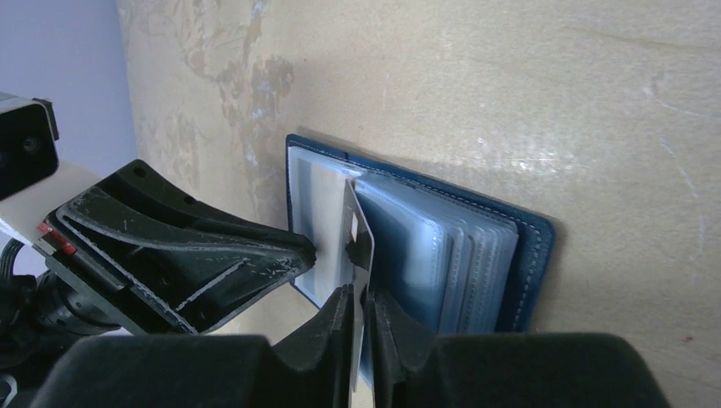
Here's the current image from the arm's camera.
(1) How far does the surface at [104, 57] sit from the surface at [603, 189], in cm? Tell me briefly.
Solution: distance from the surface at [603, 189] to the surface at [104, 57] is roughly 80.5 centimetres
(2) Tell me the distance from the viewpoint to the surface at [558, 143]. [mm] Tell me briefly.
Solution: Along the camera's viewing axis, the surface at [558, 143] is 110 millimetres out.
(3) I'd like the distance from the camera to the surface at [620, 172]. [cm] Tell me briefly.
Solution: From the lens, the surface at [620, 172] is about 9.8 centimetres away.
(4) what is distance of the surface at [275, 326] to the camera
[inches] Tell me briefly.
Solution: From the lens, the surface at [275, 326] is about 11.7 inches away.
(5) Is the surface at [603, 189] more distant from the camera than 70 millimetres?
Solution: yes
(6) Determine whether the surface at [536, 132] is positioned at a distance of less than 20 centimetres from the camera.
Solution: yes
